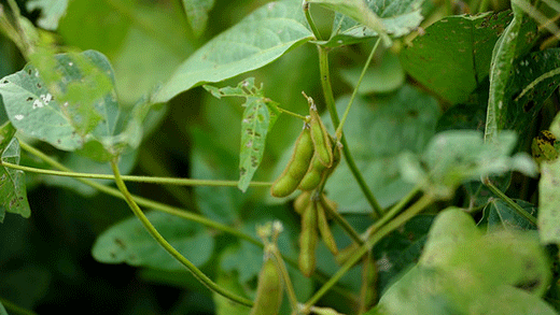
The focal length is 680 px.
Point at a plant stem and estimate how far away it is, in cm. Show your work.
Position in the image: (344, 143)
Opposite edges: (318, 46), (376, 216)
Size in the image = sqrt((376 - 318)^2 + (216 - 46)^2) = 180 px
Physical size ≈ 9.5 cm
Depth = focal length * physical size / size in the image = 680 * 9.5 / 180 = 35.9 cm
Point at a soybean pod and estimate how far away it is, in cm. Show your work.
Position in the image: (308, 240)
Opposite edges: (306, 275), (311, 200)
Size in the image = sqrt((311 - 306)^2 + (275 - 200)^2) = 75 px
Physical size ≈ 4.3 cm
Depth = focal length * physical size / size in the image = 680 * 4.3 / 75 = 39.0 cm
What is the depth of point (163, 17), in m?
0.63
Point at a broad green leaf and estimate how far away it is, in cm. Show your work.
Position in the image: (462, 161)
Opposite edges: (401, 170), (527, 155)
Size in the image = sqrt((527 - 401)^2 + (170 - 155)^2) = 127 px
Physical size ≈ 5.1 cm
Depth = focal length * physical size / size in the image = 680 * 5.1 / 127 = 27.3 cm
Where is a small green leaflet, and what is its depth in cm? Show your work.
Position in the image: (250, 125)
Opposite edges: (246, 189), (248, 79)
Size in the image = sqrt((248 - 246)^2 + (189 - 79)^2) = 110 px
Physical size ≈ 5.7 cm
Depth = focal length * physical size / size in the image = 680 * 5.7 / 110 = 35.2 cm
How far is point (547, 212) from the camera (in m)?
0.29
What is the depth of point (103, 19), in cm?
61.3
